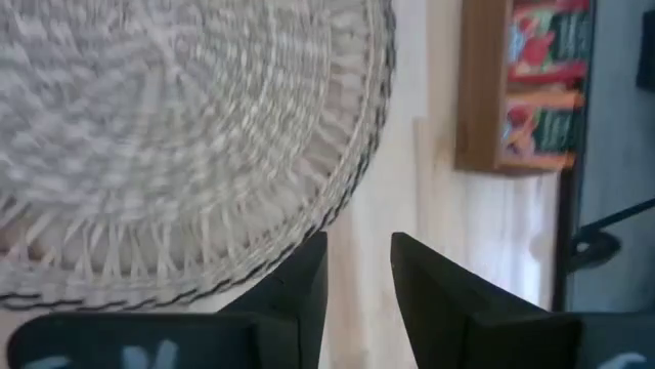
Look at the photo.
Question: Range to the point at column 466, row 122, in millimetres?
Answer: Maybe 332 mm.

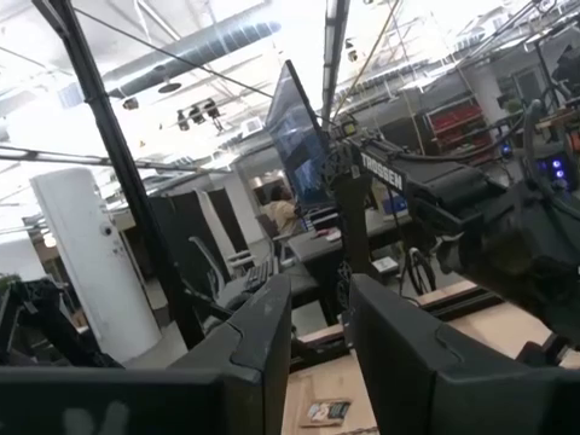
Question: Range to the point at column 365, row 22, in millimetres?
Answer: Maybe 4795 mm.

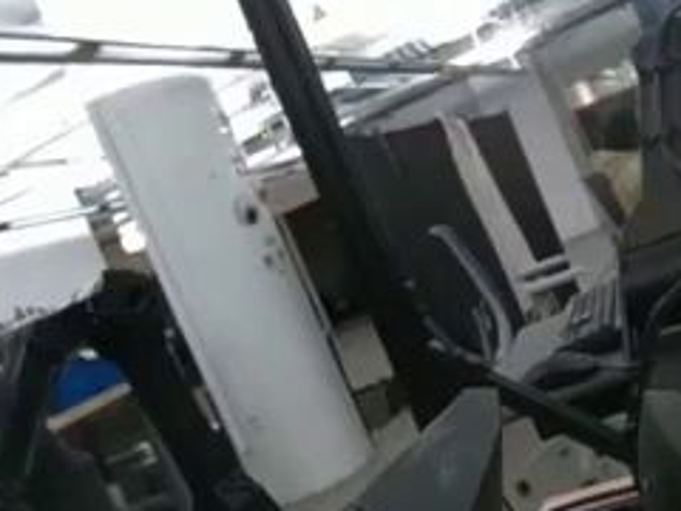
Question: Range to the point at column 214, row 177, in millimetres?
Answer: Maybe 4795 mm.

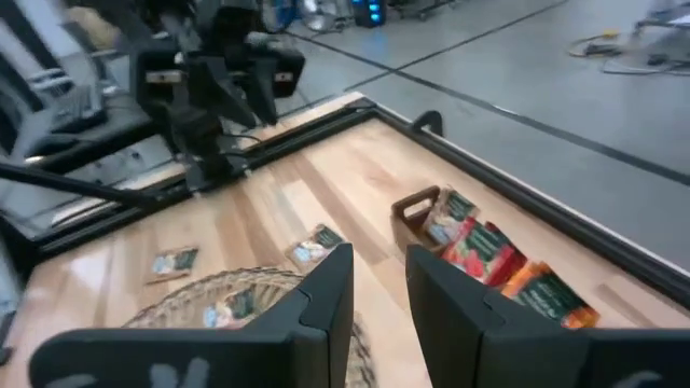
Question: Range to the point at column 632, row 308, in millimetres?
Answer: Maybe 349 mm.

